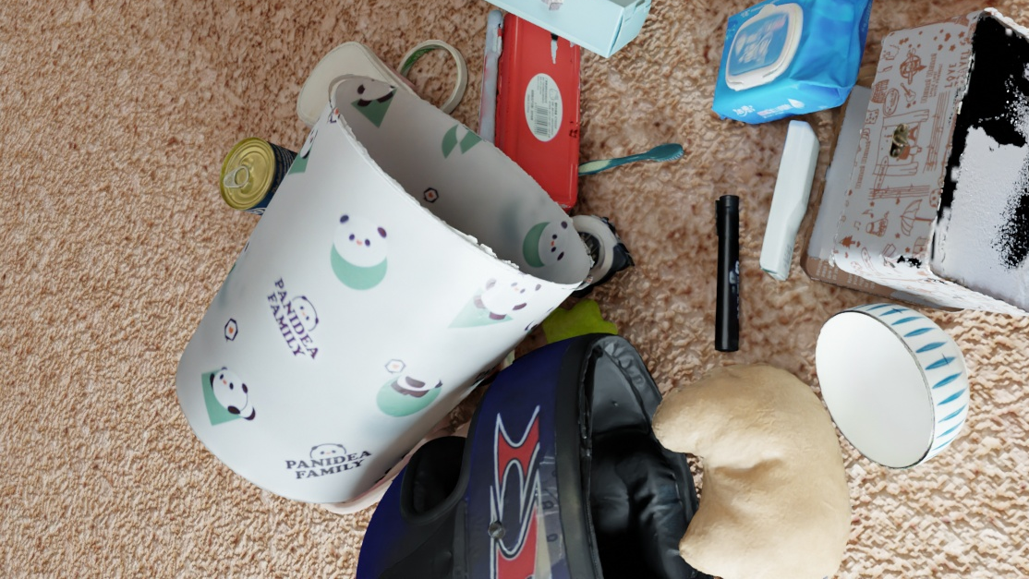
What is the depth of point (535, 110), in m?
0.753
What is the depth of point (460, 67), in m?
0.877
